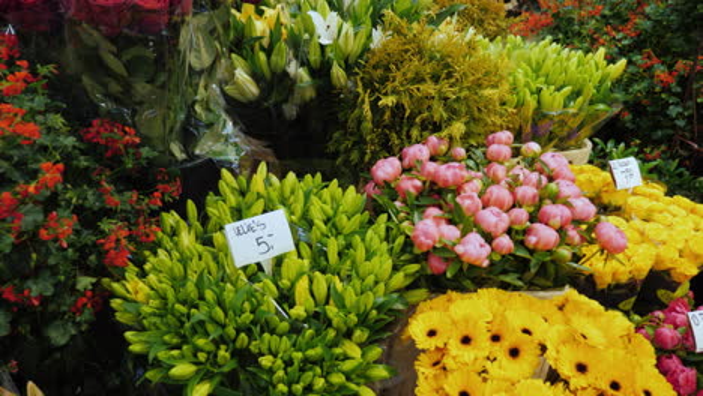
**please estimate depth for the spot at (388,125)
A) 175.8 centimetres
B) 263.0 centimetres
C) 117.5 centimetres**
A

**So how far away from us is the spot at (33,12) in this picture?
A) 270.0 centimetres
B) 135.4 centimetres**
B

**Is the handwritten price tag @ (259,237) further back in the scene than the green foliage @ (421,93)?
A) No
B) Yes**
A

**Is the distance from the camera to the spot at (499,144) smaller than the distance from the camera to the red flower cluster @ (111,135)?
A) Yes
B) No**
B

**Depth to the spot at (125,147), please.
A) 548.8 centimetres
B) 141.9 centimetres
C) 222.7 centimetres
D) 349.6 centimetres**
B

